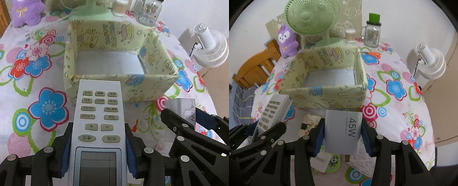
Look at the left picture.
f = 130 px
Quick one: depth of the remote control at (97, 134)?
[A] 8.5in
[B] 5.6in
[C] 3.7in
[C] 3.7in
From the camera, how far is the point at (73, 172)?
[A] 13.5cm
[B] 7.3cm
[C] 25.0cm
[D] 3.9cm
[B] 7.3cm
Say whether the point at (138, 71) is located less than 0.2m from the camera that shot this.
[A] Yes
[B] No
[B] No
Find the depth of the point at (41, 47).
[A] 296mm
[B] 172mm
[A] 296mm
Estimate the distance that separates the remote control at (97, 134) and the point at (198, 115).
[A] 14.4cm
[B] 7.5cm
[A] 14.4cm
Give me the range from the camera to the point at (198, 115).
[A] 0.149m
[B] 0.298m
[A] 0.149m
